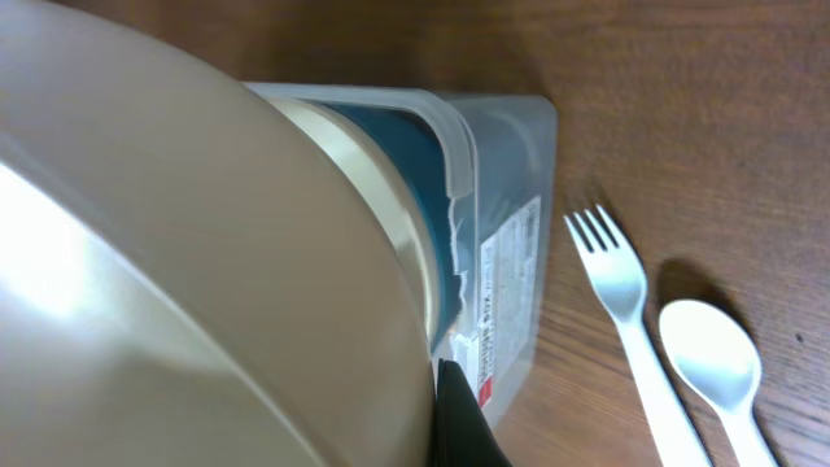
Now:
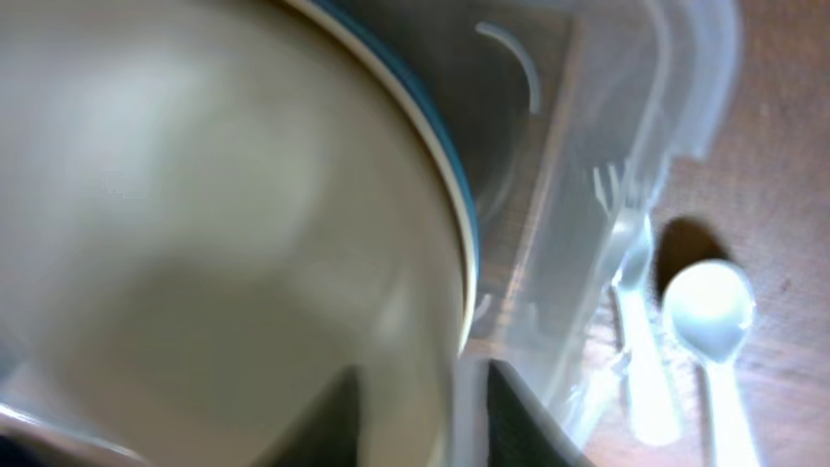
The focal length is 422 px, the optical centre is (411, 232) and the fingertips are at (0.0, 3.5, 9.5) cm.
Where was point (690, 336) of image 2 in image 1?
[700, 382]
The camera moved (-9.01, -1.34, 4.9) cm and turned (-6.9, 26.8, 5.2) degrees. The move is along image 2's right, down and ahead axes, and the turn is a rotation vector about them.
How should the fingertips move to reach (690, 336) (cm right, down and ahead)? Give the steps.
Match in image 1: (700, 382)
Lens distortion: small
Without the rotation = (700, 382) rotated by (6.9, -26.8, -5.2) degrees = (471, 293)
Parallax in x = 471 - 690 = -219 px
Pixels from centre = 471 - 411 = 60 px
Depth = (focal length * move right - pixels from centre * move ahead) / parallax = (422 * (-9.01) - 60 * 4.9) / (-219) = (-3802.22 - 294) / (-219) = -4096.22 / (-219) = 18.7 cm
Right of the camera ≈ 12.5 cm
Down from the camera ≈ 4.7 cm
Offset = (right, down, depth) - fingertips = (12.5, 4.7, 18.7) - (0.0, 3.5, 9.5) = (12.5, 1.2, 9.2) cm
Is that point where the fingertips would close? no
